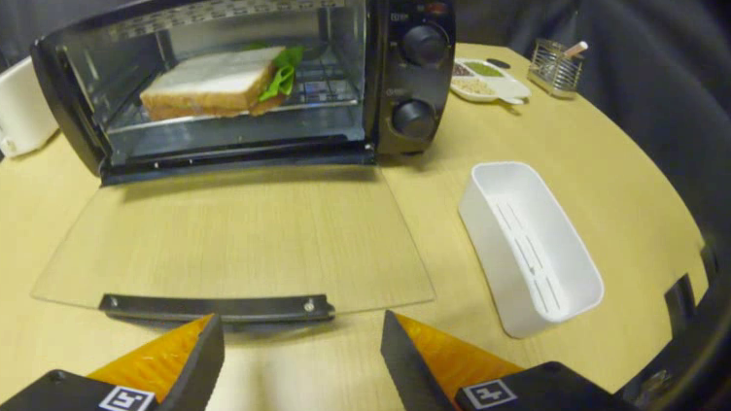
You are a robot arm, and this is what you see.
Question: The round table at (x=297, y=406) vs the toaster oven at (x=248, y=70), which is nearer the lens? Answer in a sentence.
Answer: Of the round table at (x=297, y=406) and the toaster oven at (x=248, y=70), the lower depth value goes to the round table.

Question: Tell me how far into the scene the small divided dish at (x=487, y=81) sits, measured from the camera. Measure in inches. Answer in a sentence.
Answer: Measured from the camera, the small divided dish at (x=487, y=81) is 17.8 inches away.

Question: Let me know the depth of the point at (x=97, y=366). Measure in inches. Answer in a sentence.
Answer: The point at (x=97, y=366) is at a depth of 5.7 inches.

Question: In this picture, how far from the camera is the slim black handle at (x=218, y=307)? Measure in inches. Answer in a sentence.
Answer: The camera is separated from the slim black handle at (x=218, y=307) by 6.4 inches.

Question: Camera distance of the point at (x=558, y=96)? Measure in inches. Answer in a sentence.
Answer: The depth of the point at (x=558, y=96) is 18.8 inches.

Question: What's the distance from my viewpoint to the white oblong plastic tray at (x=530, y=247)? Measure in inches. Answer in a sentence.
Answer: The scene depth at the white oblong plastic tray at (x=530, y=247) is 9.7 inches.

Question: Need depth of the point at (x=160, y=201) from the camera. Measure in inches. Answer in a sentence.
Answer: In this image, the depth of the point at (x=160, y=201) is roughly 10.0 inches.

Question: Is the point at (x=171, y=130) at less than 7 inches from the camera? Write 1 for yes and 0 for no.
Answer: 0

